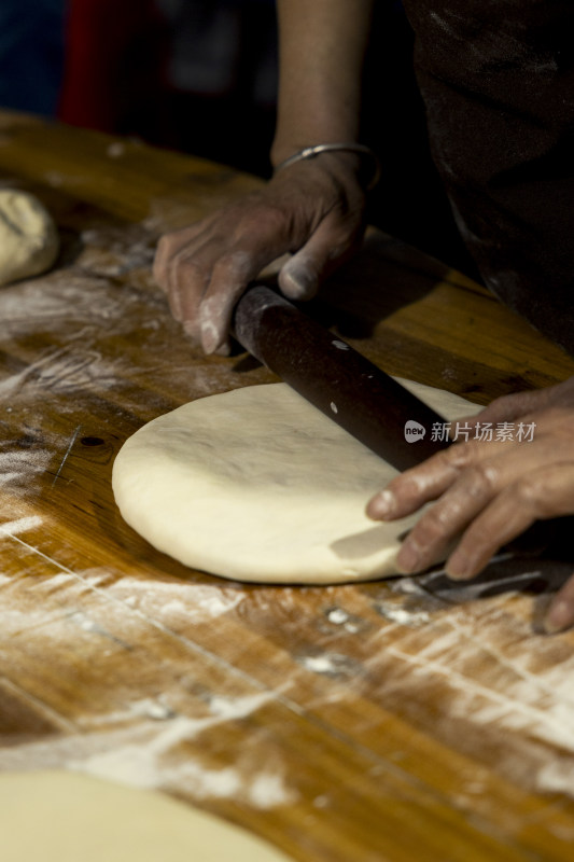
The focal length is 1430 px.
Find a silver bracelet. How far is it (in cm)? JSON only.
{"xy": [334, 148], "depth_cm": 95.4}
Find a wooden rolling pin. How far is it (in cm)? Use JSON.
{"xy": [336, 377], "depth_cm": 77.5}
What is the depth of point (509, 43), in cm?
80.0
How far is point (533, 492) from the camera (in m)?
0.65
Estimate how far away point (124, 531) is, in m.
0.74
